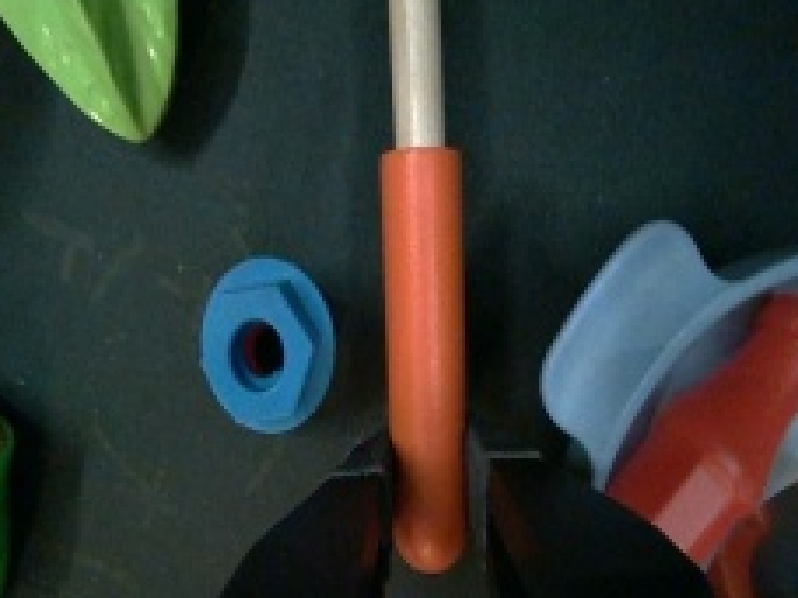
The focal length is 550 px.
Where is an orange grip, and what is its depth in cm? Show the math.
Pixel: (421, 187)
Opposite edges: (390, 361), (463, 359)
Apparent span = √((463 - 390)² + (361 - 359)²) = 73 px
Real span ≈ 1.7 cm
Distance = focal length · real span / apparent span = 550 · 1.7 / 73 = 12.8 cm
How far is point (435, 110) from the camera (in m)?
0.119
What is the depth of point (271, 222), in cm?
15.0
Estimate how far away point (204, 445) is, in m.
0.160
